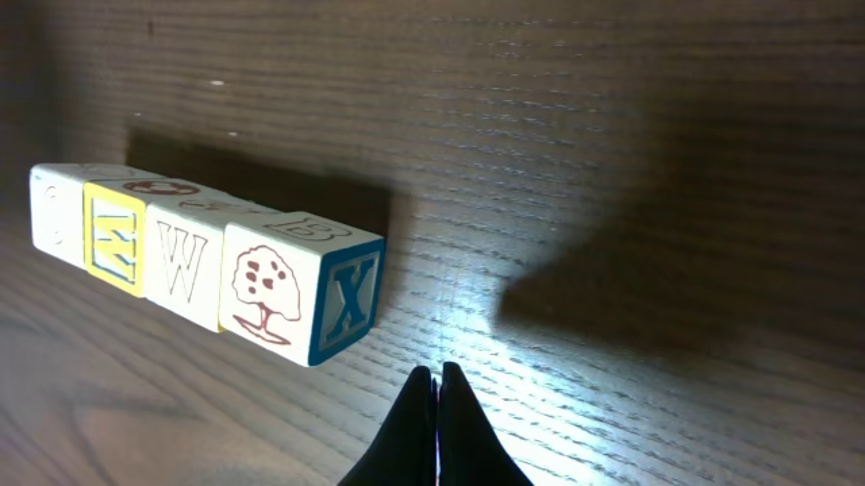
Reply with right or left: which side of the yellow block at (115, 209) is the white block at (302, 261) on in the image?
right
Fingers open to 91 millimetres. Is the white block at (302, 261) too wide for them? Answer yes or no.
no
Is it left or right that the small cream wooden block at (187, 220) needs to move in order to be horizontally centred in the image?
right
